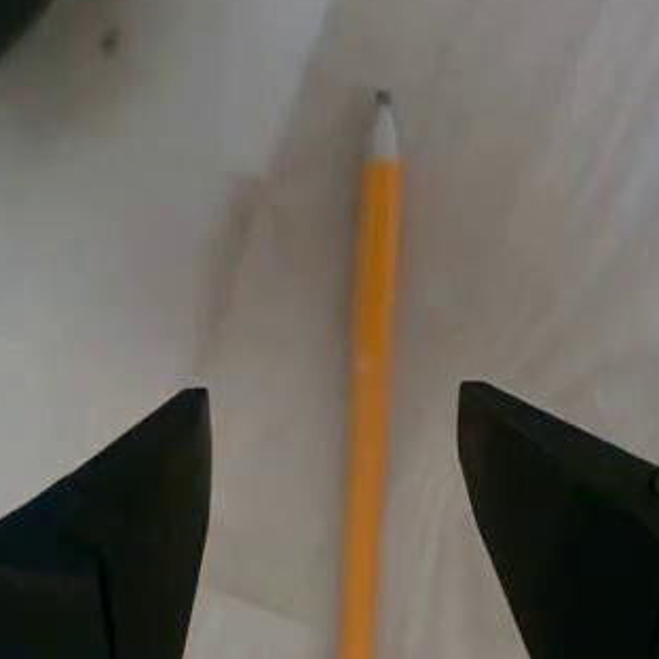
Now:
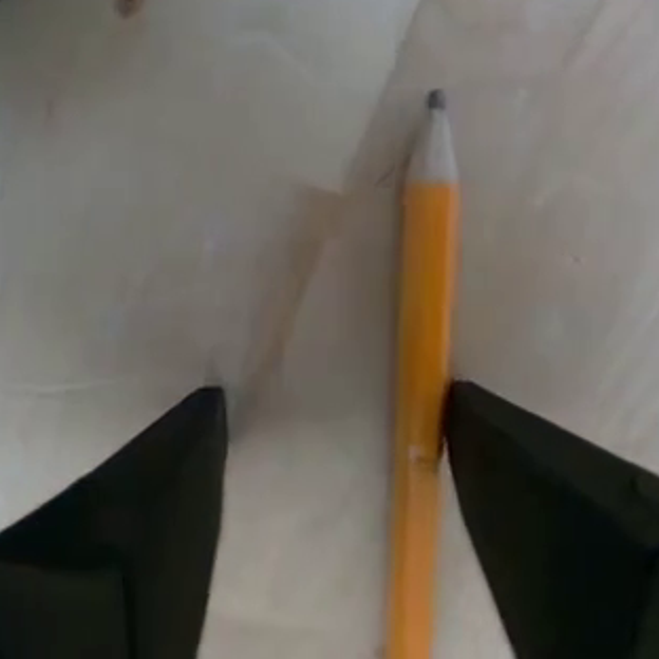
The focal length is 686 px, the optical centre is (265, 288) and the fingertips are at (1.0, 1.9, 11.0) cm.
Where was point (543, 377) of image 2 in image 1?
[437, 327]
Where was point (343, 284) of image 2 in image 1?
[269, 254]
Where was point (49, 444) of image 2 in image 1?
[66, 378]
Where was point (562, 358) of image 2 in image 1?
[453, 310]
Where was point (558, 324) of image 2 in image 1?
[444, 285]
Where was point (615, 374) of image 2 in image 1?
[493, 327]
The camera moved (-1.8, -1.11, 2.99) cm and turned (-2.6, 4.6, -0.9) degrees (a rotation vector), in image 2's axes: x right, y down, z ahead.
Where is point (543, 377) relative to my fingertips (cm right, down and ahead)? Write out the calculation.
Match in image 1: (437, 327)
Lens distortion: small
With the camera's turn undone = (437, 327) rotated by (2.6, -4.6, 0.9) degrees = (379, 298)
Disparity in x = 379 − 543 = -164 px
Pixels from centre = 379 − 265 = 114 px
Depth = (focal length × move right − pixels from centre × move ahead) / disparity = (686 × (-1.8) − 114 × 2.99) / (-164) = (-1234.8 − 340.86) / (-164) = -1575.66 / (-164) = 9.6 cm
Right of the camera = (x − centre x) × depth / focal length = (543 − 265) × 9.6 / 686 = 3.9 cm
Down from the camera = (y − centre y) × depth / focal length = (377 − 288) × 9.6 / 686 = 1.2 cm
Offset = (right, down, depth) − fingertips = (3.9, 1.2, 9.6) − (1.0, 1.9, 11.0) = (2.9, -0.7, -1.4) cm
Between the fingers? maybe
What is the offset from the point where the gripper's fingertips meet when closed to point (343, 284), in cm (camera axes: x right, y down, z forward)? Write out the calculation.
Match in image 1: (269, 254)
Lens distortion: small
With the camera's turn undone = (269, 254) rotated by (2.6, -4.6, 0.9) degrees = (215, 222)
Disparity in x = 215 − 343 = -128 px
Pixels from centre = 215 − 265 = -50 px
Depth = (focal length × move right − pixels from centre × move ahead) / disparity = (686 × (-1.8) − (-50) × 2.99) / (-128) = (-1234.8 − (-149.5)) / (-128) = -1085.3 / (-128) = 8.5 cm
Right of the camera = (x − centre x) × depth / focal length = (343 − 265) × 8.5 / 686 = 1.0 cm
Down from the camera = (y − centre y) × depth / focal length = (284 − 288) × 8.5 / 686 = 0.0 cm
Offset = (right, down, depth) − fingertips = (1.0, 0.0, 8.5) − (1.0, 1.9, 11.0) = (0.0, -1.9, -2.5) cm
Between the fingers? no
